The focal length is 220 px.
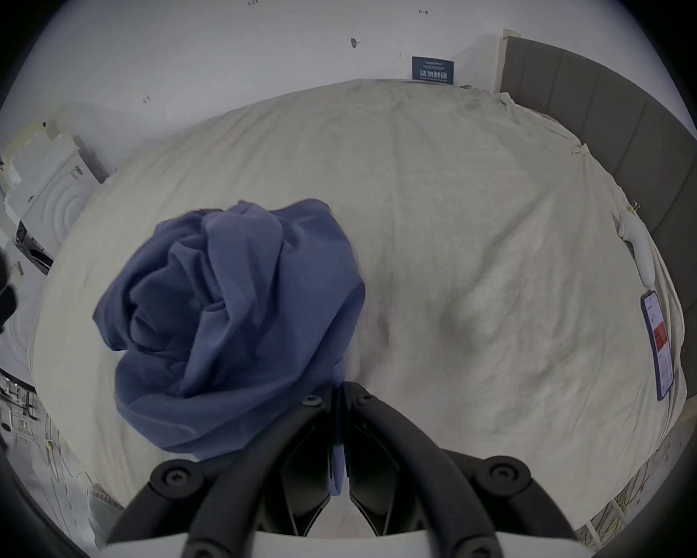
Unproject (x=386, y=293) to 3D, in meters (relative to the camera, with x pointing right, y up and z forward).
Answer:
(0.031, -0.012, 0.179)

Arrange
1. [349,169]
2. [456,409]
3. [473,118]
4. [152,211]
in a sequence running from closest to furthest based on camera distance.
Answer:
[456,409] → [349,169] → [152,211] → [473,118]

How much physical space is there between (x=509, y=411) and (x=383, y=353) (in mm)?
114

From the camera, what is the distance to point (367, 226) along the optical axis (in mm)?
216

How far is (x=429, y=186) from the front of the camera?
23.9cm

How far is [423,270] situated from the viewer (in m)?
0.186

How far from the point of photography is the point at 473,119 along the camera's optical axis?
13.88 inches

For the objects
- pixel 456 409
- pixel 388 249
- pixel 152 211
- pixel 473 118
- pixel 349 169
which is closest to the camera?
pixel 456 409

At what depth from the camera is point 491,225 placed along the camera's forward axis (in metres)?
0.202

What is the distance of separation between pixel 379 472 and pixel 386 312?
0.400 ft

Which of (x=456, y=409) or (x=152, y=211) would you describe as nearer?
(x=456, y=409)

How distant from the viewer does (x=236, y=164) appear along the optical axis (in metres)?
0.321

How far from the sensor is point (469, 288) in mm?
173

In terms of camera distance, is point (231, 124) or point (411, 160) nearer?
point (411, 160)

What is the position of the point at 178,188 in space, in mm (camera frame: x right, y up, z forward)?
(-313, 171, 316)

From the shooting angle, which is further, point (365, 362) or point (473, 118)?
point (473, 118)

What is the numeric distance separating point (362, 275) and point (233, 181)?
25.6 cm

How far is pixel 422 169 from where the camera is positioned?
25.7cm

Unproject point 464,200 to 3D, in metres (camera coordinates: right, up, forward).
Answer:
(0.130, 0.090, 0.223)

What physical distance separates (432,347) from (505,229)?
153 millimetres

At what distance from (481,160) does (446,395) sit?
31.0 cm

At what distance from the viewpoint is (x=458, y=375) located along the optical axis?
0.142 m

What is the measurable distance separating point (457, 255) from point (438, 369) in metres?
0.103
